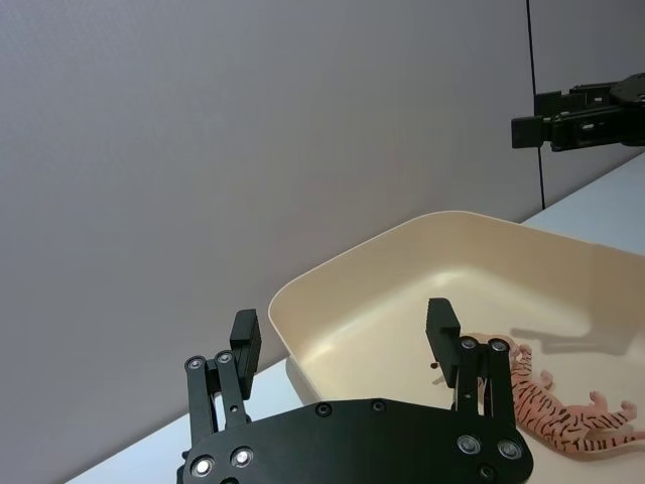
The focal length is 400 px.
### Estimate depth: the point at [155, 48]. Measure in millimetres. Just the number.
289

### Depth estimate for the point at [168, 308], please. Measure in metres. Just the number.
0.346

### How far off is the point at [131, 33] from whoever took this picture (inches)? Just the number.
11.0

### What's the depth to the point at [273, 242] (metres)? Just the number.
0.378

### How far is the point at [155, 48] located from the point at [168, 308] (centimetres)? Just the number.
20.8

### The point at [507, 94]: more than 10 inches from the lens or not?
Yes.

